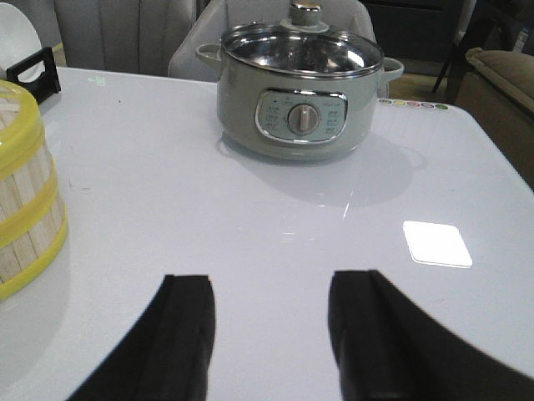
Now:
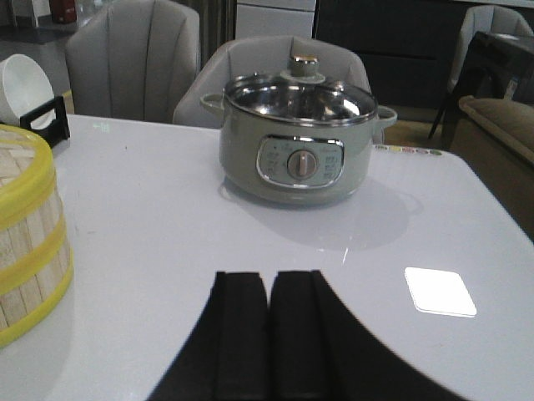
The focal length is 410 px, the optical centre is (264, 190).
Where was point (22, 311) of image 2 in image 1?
[16, 268]
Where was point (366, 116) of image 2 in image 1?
[371, 68]
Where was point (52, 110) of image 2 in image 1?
[41, 62]
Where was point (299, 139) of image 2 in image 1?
[300, 92]
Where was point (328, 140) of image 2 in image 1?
[331, 94]
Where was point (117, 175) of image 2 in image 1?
[111, 130]
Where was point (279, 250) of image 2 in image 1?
[279, 207]
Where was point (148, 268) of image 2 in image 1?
[145, 225]
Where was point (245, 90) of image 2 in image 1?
[243, 40]
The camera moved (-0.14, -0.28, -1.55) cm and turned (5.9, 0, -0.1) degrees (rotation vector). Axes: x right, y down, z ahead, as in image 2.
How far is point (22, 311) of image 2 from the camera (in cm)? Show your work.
Match in image 1: (16, 268)
Lens distortion: small
With the camera's turn undone = (16, 268) rotated by (-5.9, 0, 0.1) degrees = (10, 312)
Disparity in x = 10 - 22 = -12 px
Pixels from centre = 10 - 264 = -254 px
Depth = (focal length · move right - pixels from centre · move ahead) / disparity = (410 · (-0.14) - (-254) · (-1.55)) / (-12) = (-57.4 - 393.7) / (-12) = -451.1 / (-12) = 37.6 cm
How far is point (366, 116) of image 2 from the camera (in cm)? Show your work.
Match in image 1: (371, 68)
Lens distortion: small
With the camera's turn undone = (371, 68) rotated by (-5.9, 0, 0.1) degrees = (369, 113)
Disparity in x = 369 - 366 = 3 px, too small to triangulate
Depth ≈ 57.6 cm
